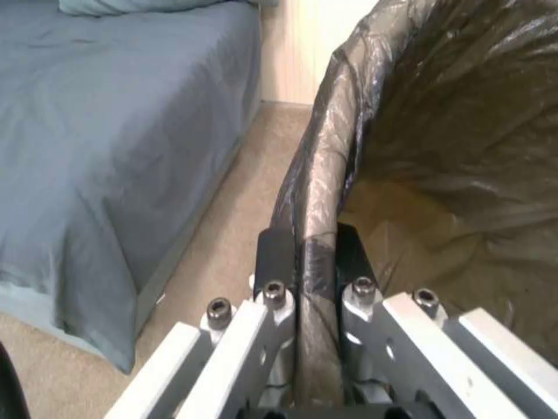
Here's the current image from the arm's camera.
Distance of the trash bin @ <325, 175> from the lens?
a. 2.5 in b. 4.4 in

b

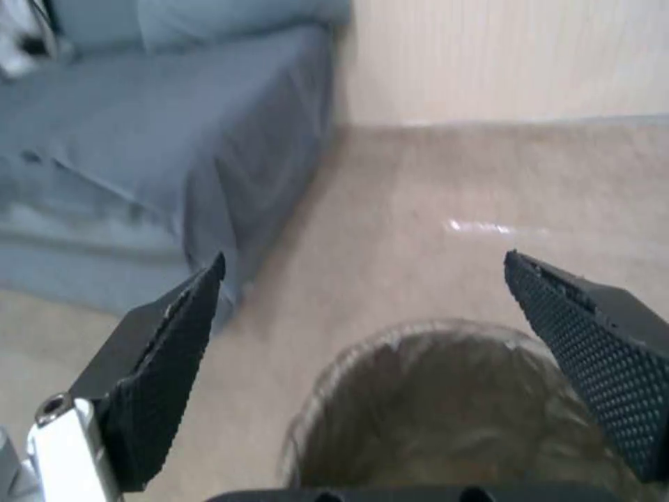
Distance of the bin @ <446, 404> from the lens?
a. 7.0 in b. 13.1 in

b

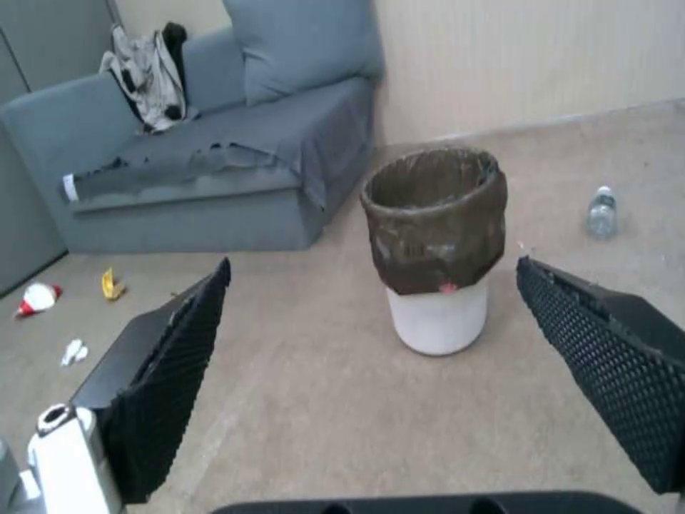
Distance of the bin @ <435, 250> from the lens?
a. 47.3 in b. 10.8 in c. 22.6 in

c

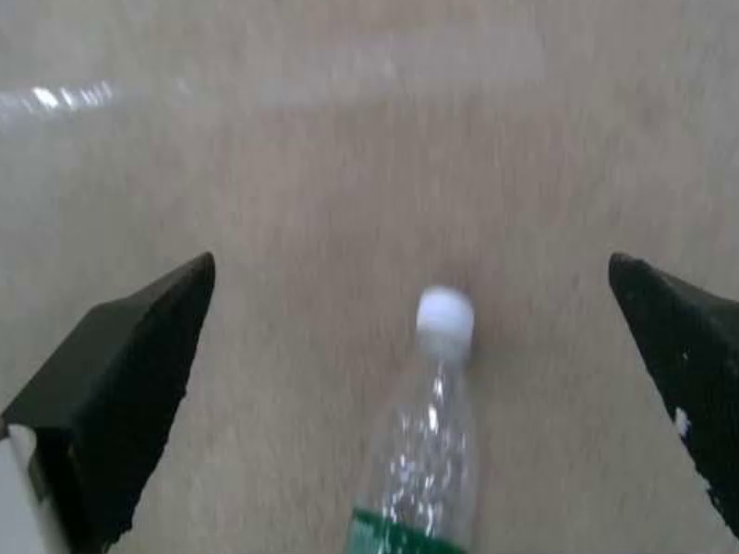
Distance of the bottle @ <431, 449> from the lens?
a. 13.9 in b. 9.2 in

b

